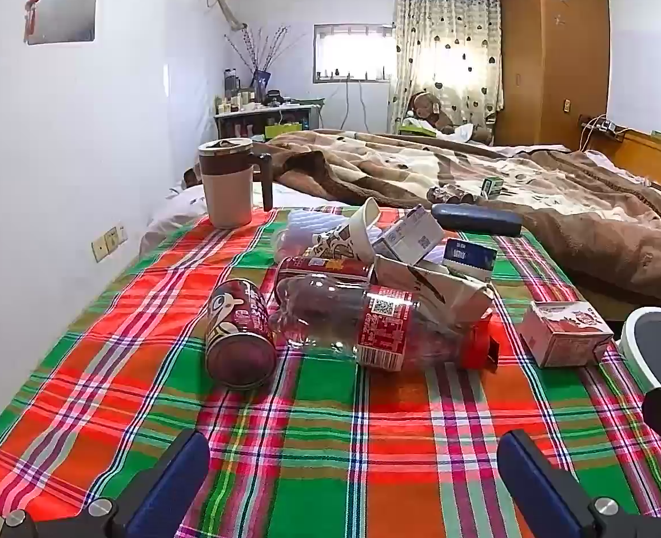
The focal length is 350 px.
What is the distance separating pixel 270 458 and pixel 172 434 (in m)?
0.073

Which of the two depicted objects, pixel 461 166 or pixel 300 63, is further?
pixel 300 63

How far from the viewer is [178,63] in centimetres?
172.4

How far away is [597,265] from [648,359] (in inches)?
18.11

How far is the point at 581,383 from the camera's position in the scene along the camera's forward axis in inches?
8.69

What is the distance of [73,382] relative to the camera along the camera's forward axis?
241 mm

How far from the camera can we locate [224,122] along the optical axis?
241.0 cm

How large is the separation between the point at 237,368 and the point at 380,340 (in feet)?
0.331

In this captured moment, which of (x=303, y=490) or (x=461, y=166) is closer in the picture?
(x=303, y=490)

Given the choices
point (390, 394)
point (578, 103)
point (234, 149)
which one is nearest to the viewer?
point (390, 394)

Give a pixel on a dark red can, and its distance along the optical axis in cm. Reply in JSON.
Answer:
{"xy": [239, 333], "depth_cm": 22.4}

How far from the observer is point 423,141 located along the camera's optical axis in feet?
5.878

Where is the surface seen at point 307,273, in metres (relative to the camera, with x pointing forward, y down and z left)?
(0.300, 0.004, 0.019)

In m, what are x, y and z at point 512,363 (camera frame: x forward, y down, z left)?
(0.249, 0.072, -0.147)

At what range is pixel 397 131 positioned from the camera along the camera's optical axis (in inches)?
102.52

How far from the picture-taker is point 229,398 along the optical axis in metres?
0.232

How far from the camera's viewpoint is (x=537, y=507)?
0.209ft

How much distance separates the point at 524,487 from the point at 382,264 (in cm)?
20.7

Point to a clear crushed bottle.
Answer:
[371,324]
